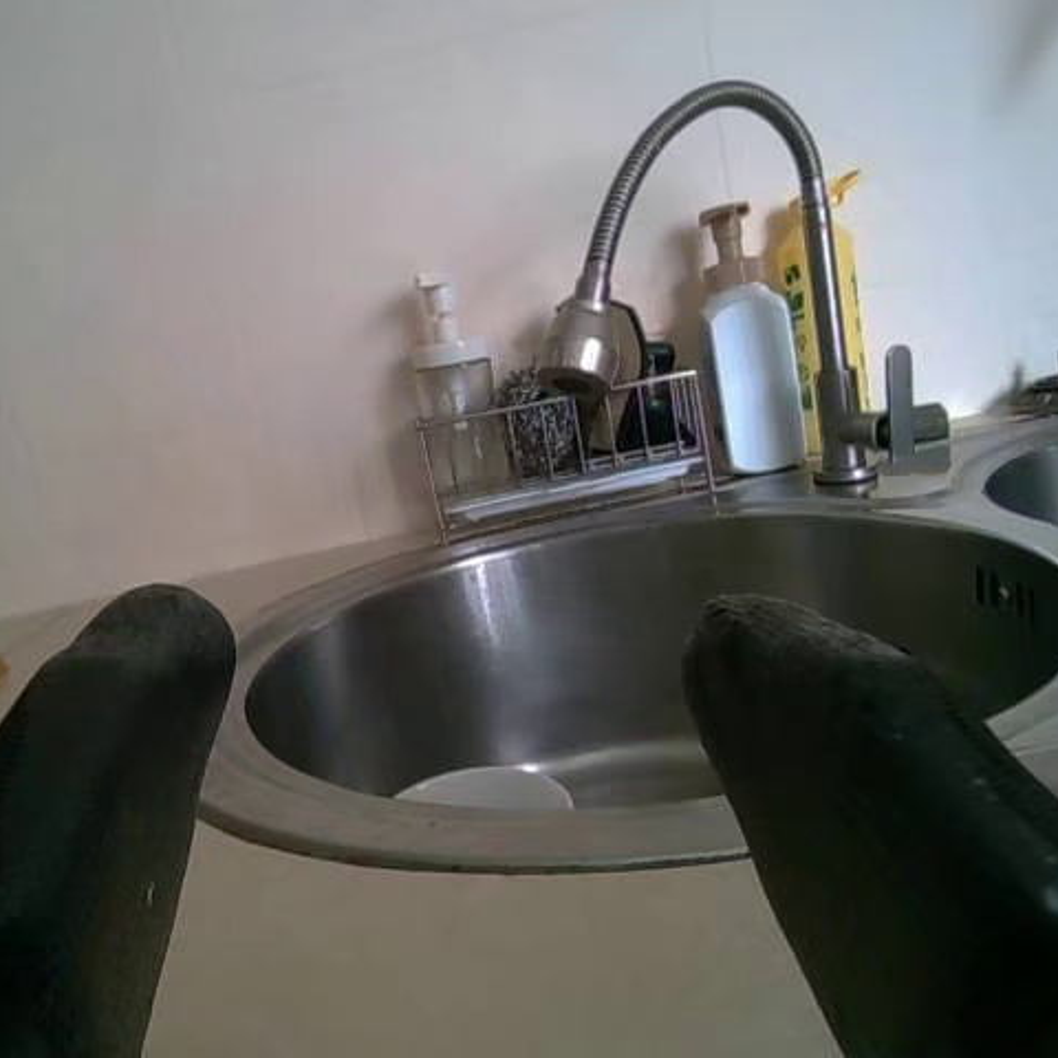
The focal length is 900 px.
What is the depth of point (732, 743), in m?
0.094
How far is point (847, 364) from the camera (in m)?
0.569
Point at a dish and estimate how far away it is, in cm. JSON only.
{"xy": [486, 785], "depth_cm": 52.9}
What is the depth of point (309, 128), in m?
0.646
